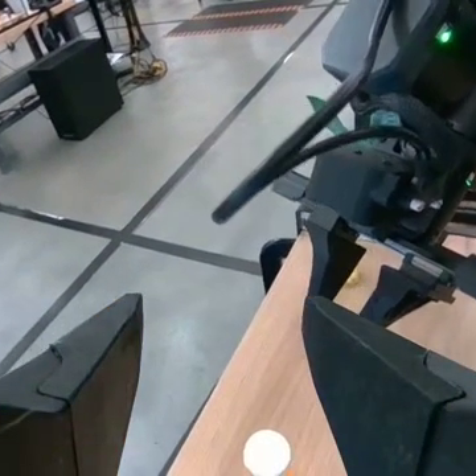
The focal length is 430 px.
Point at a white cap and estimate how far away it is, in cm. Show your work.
Pixel: (266, 455)
Edge pixels: (243, 452), (290, 452)
Size in the image = 290 - 243 = 47 px
Physical size ~ 3.3 cm
Depth = focal length * physical size / size in the image = 430 * 3.3 / 47 = 30.2 cm
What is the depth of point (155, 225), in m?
2.276
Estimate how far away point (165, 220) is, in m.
2.284
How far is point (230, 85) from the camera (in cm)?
342.1
